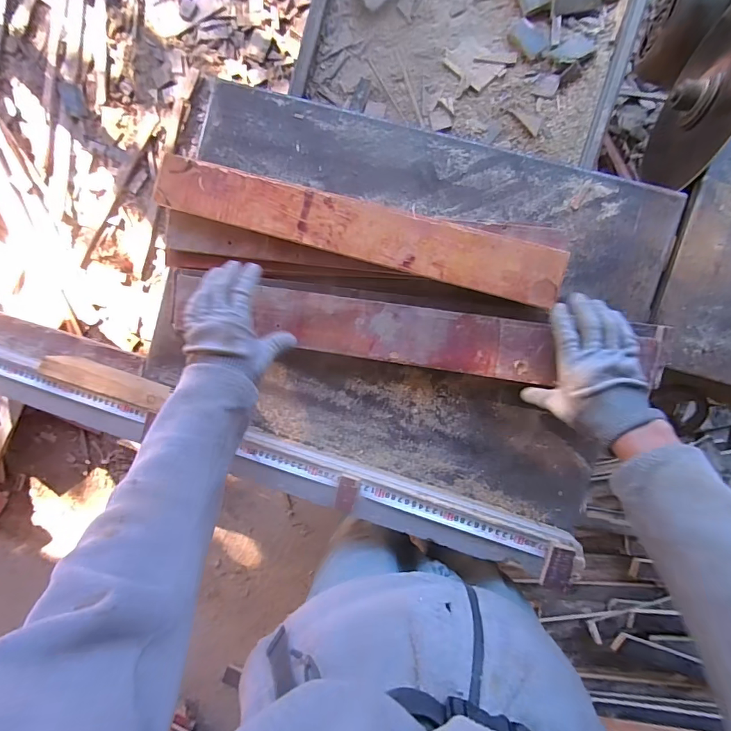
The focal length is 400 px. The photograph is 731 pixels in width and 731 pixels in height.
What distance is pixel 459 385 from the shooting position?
60.6cm

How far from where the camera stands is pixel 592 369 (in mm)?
454

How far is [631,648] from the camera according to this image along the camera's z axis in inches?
47.92

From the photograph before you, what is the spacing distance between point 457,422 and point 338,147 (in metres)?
0.45

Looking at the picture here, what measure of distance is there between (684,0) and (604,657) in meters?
1.70

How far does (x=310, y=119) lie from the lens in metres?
0.60

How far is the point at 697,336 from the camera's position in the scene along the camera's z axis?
1.892 feet

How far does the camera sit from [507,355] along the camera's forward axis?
55.1 cm

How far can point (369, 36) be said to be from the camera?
64.9 cm

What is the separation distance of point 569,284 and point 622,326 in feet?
0.40

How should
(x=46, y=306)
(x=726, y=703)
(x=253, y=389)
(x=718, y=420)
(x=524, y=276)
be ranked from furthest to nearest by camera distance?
(x=46, y=306) > (x=718, y=420) > (x=524, y=276) > (x=253, y=389) > (x=726, y=703)

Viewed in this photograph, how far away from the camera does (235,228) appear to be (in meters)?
0.57

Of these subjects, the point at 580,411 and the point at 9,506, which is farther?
the point at 9,506

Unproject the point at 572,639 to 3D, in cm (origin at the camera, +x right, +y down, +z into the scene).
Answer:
(66.3, 87.7, 128.4)

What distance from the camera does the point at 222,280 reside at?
0.50 m

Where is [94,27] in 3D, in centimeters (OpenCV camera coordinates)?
(-86.7, -108.0, 128.2)

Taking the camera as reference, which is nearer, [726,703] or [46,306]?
[726,703]

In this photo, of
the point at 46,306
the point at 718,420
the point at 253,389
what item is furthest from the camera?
the point at 46,306

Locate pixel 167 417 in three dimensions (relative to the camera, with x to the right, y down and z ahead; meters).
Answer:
(-0.205, 0.054, 0.415)

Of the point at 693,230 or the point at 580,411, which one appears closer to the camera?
the point at 580,411

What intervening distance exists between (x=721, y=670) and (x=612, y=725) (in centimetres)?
150.5

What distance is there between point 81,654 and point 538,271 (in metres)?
0.57

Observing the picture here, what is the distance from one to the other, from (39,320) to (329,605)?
4.902 ft
